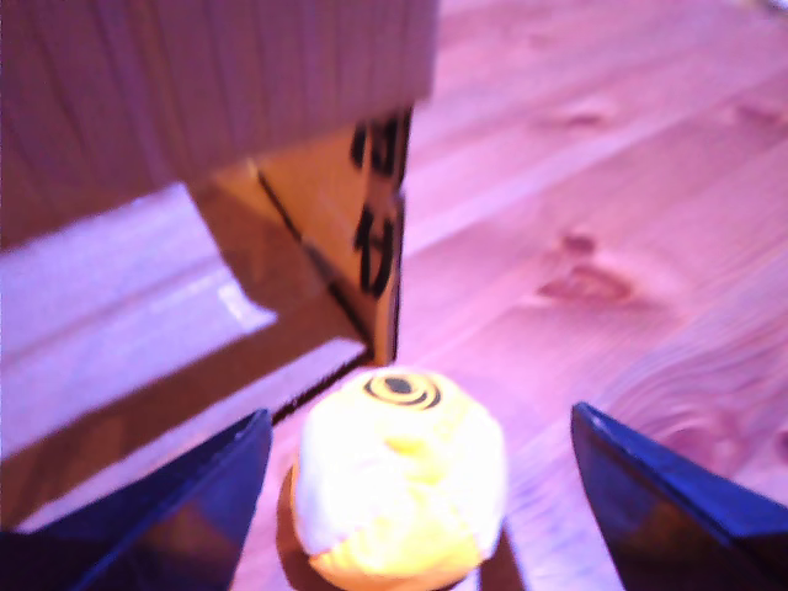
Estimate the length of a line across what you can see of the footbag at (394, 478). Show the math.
Physical size ≈ 5.2 cm
Opposite edges: (293, 478), (506, 478)
Size in pixels = 506 - 293 = 213 px
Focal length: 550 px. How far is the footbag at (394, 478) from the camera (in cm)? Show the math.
Depth = focal length · physical size / size in pixels = 550 · 5.2 / 213 = 13.4 cm
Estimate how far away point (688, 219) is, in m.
0.26
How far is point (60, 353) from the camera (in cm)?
15.9
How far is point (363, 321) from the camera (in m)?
0.19
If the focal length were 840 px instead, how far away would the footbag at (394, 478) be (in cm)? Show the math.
Depth = focal length · physical size / size in pixels = 840 · 5.2 / 213 = 20.5 cm
